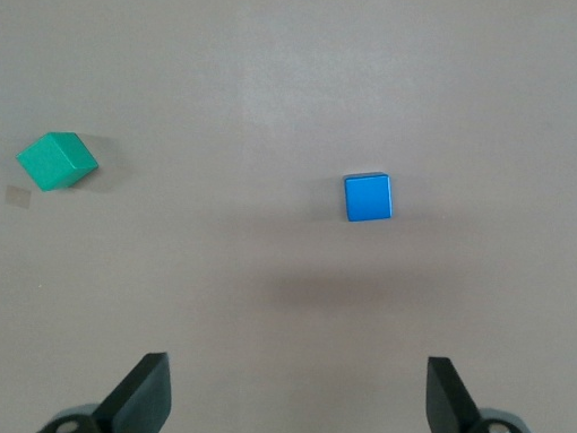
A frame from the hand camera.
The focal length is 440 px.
By how much should the gripper move forward to bring its tips level with the blue cube located at (369,188) (centimeters)? Just the number.
Answer: 33.6
how far should the hand go to the side and up or down to be in front of the green cube located at (58,159)
Measure in centimeters. Just the number. Count right and down as positive.
Answer: (-28.7, -7.4)
Gripper needs to go left or right to reach the blue cube located at (369,188)?
Answer: right
How far is it, along the gripper's heading, from the fingertips to the green cube located at (58,159) (centimeters)? Just the number.
Answer: 32.9
